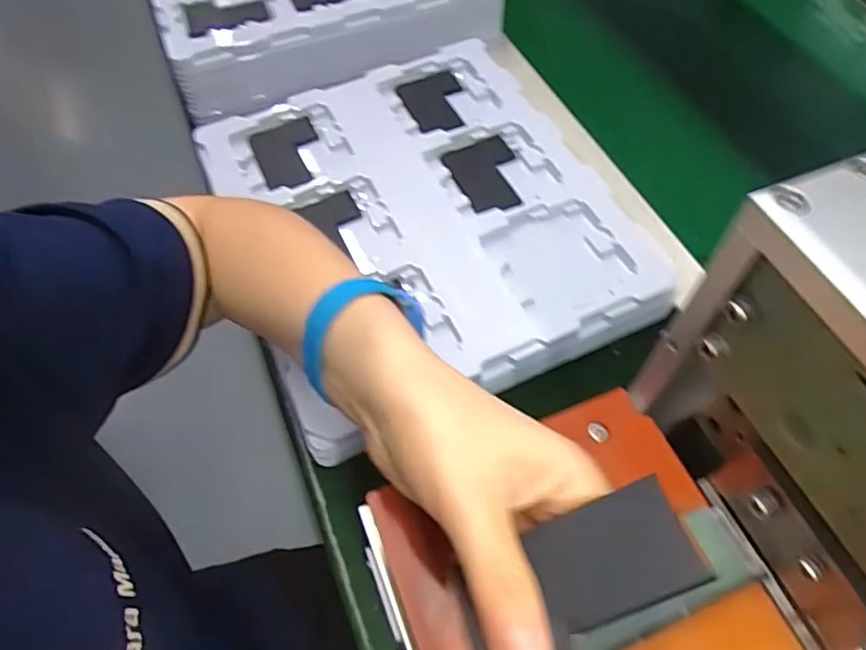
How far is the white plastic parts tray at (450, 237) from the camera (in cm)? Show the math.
Opposite edges: (285, 392), (660, 248)
Actual size ≈ 31.8 cm
Size in the image = √((660 − 285)² + (392 − 248)²) = 402 px
Focal length ≈ 590 px
Distance = focal length × actual size ÷ size in the image = 590 × 31.8 ÷ 402 = 46.7 cm
